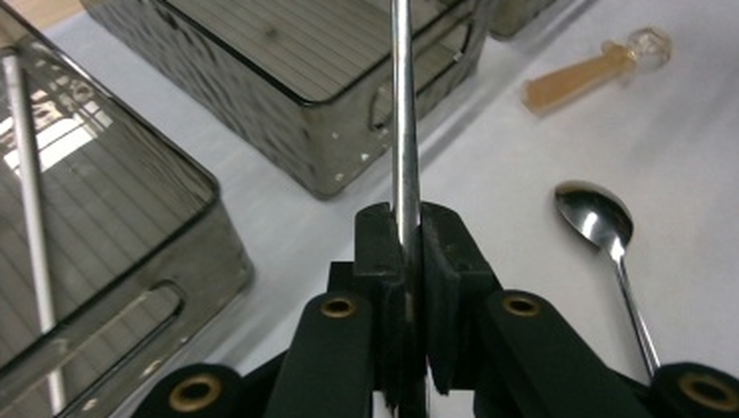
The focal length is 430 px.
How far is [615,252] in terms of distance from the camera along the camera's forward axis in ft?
0.718

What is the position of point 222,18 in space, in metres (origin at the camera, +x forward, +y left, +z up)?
(0.310, 0.107, 0.139)

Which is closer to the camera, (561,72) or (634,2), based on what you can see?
(561,72)

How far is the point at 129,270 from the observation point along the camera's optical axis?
13.5 cm

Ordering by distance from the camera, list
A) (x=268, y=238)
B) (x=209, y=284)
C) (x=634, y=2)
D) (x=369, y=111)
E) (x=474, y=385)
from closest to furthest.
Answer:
(x=474, y=385) → (x=209, y=284) → (x=369, y=111) → (x=268, y=238) → (x=634, y=2)

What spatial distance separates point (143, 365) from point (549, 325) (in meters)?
0.168

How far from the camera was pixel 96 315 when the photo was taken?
0.132 metres

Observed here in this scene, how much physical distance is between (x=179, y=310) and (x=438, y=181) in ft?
0.487

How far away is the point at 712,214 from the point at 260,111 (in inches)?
9.86

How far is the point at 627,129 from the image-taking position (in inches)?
10.51

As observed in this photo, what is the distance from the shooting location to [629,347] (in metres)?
0.200

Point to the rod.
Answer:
(403, 109)

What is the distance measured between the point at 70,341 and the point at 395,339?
0.365 ft

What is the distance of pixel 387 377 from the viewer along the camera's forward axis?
77 mm

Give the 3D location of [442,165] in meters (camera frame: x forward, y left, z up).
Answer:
(0.250, -0.043, 0.025)

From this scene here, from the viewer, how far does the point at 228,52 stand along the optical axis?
0.187m

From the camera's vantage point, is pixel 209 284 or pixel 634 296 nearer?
pixel 209 284

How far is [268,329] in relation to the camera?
201 mm
